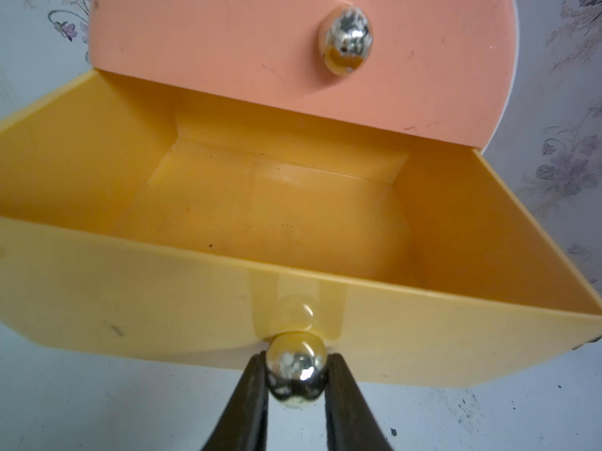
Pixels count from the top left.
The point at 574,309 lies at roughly 4 inches from the camera.
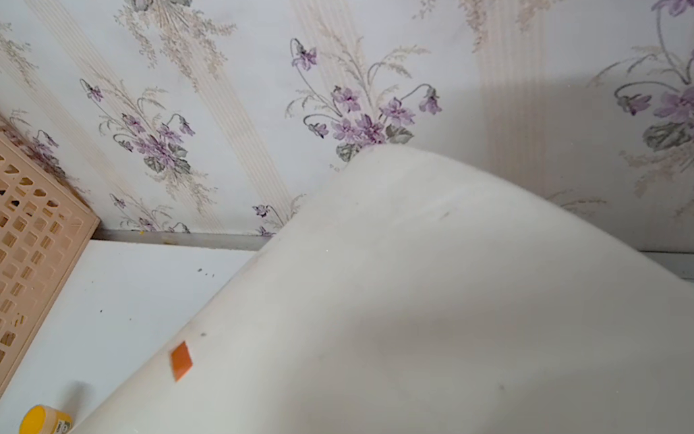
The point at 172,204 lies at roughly 21 inches from the camera.
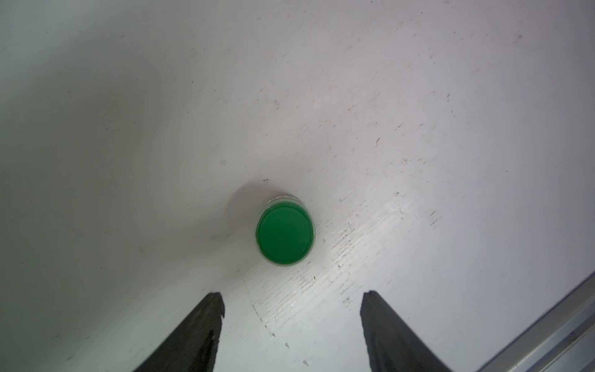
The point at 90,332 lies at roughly 6 inches from the camera.
